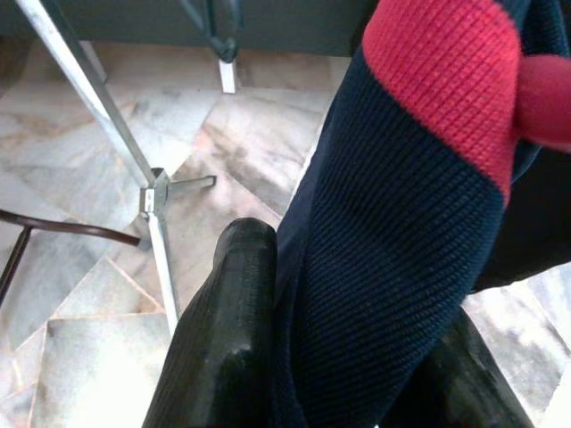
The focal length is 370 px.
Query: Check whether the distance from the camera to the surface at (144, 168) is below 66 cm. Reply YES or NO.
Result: YES
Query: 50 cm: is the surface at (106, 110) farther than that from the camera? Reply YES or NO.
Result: NO
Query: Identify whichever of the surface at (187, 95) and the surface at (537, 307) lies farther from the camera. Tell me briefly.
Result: The surface at (187, 95) is the farther one.
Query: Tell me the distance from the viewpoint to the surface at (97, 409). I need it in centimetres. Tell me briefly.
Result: Somewhere near 65.2 cm.
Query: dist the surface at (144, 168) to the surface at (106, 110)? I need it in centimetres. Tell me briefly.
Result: I'd say 11.4 cm.
